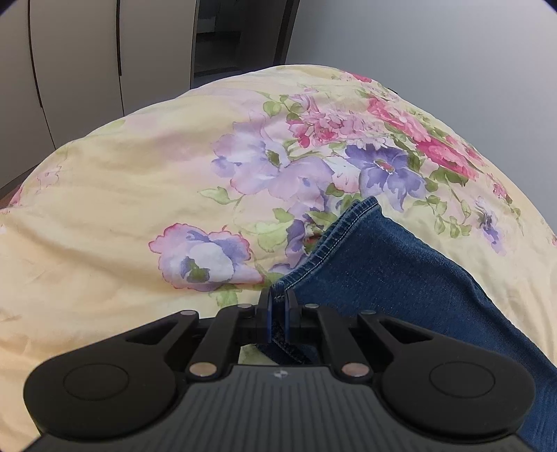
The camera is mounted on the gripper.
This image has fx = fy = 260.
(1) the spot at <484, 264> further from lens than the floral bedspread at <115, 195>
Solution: Yes
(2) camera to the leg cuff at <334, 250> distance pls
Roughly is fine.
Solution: It's roughly 21 cm from the lens.
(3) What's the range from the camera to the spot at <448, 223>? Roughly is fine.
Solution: 27 cm from the camera.
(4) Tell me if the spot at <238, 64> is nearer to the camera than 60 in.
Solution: No
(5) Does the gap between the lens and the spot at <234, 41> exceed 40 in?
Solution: Yes
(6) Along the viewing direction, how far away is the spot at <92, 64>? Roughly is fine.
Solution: That's 76 cm.
